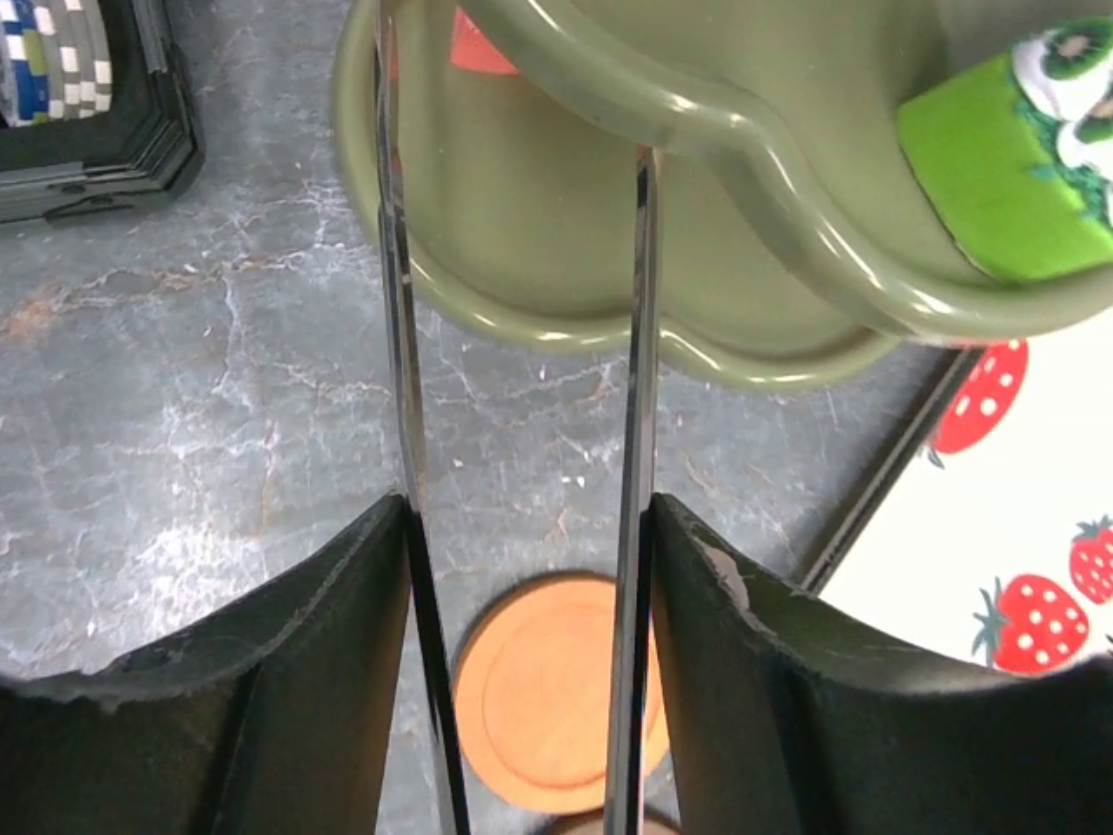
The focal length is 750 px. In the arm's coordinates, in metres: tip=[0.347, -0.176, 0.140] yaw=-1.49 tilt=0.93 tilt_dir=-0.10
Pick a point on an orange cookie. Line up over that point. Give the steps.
Orange cookie: at (533, 688)
Spot straight below the gripper: (448, 479)
Gap right in the picture ≈ 0.030 m
Gap up in the picture ≈ -0.078 m
Picture right, in the arm's axes = (cos(yaw), sin(yaw)) = (cos(-1.49), sin(-1.49)) = (0.081, -0.997)
Picture up, in the arm's axes = (-sin(yaw), cos(yaw)) = (0.997, 0.081)
Move = gap right · picture right + gap up · picture up = 0.030 · (0.081, -0.997) + (-0.078) · (0.997, 0.081) = (-0.075, -0.036) m
Goal = tip + move = (0.347, -0.176) + (-0.075, -0.036) = (0.272, -0.212) m
Distance to move = √((-0.075)² + (-0.036)²) = 0.083 m
Already lined up (within 0.02 m)? 0.083 ≥ 0.02, so no
